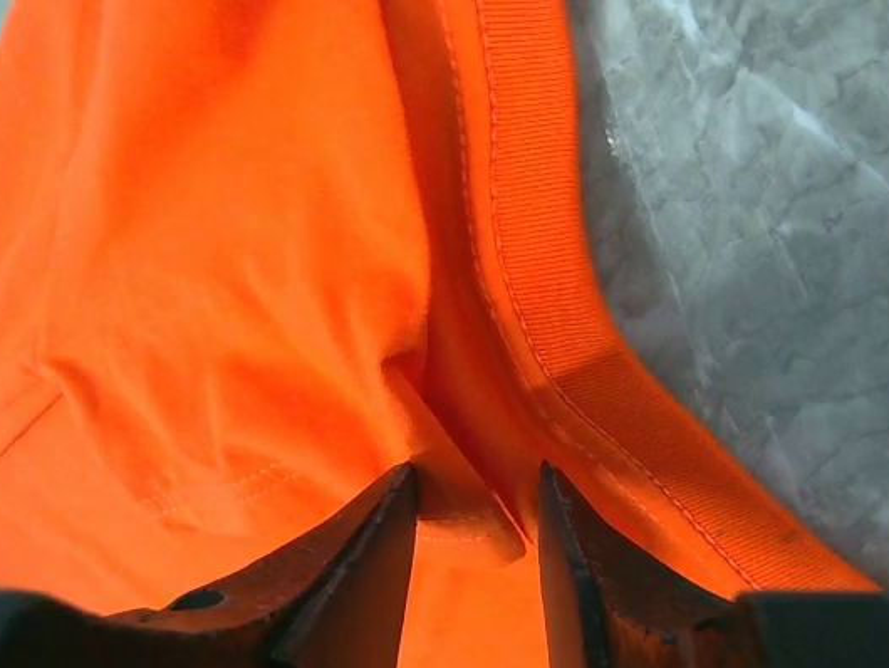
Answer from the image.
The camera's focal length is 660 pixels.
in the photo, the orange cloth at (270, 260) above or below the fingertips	Above.
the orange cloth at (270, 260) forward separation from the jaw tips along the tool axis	0.052 meters.
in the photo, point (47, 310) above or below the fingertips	Above.
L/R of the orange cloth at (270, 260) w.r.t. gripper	Left.
